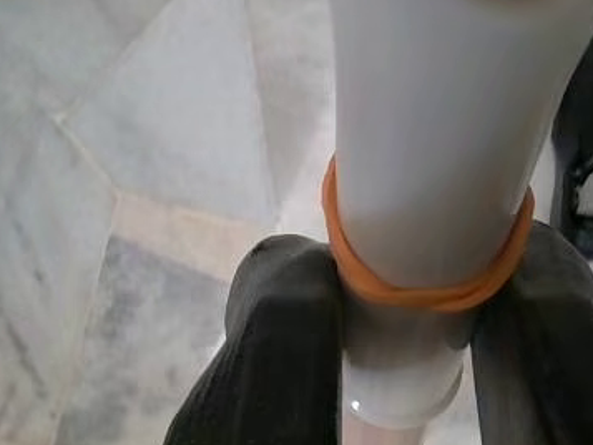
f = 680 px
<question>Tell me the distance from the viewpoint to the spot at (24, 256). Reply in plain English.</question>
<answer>The distance from the camera to the spot at (24, 256) is 0.829 metres.</answer>
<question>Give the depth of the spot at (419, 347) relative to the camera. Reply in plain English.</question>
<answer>The spot at (419, 347) appears at a camera distance of 0.086 metres.</answer>
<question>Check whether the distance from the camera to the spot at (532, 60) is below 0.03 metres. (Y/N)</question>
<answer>N</answer>
